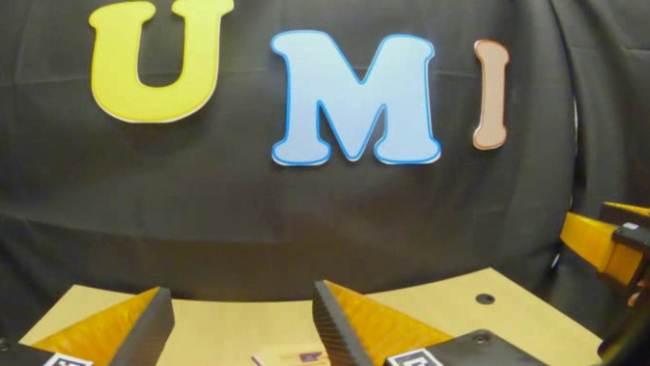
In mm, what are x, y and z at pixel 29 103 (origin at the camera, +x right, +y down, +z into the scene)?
(-762, -221, 506)

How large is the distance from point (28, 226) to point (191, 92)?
0.65m

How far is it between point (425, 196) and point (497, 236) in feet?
1.14

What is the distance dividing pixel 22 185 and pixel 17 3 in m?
0.68

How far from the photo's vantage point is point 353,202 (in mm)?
738

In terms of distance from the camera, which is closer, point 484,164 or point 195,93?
point 195,93

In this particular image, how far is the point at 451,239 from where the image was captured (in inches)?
32.31

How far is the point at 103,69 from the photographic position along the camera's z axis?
55.2cm

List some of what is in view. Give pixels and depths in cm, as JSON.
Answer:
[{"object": "wooden table", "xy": [455, 312], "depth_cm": 67.0}]

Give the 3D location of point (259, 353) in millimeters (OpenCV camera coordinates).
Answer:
(-101, 390, 520)

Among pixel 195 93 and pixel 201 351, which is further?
pixel 195 93

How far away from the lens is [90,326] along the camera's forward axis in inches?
3.38

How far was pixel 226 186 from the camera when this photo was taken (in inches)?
26.30

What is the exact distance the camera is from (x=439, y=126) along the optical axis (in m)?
0.75

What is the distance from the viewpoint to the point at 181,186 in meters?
0.65

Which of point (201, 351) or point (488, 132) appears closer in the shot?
point (201, 351)

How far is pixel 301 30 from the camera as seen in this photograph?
64.6cm

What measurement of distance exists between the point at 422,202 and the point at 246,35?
63.5 cm
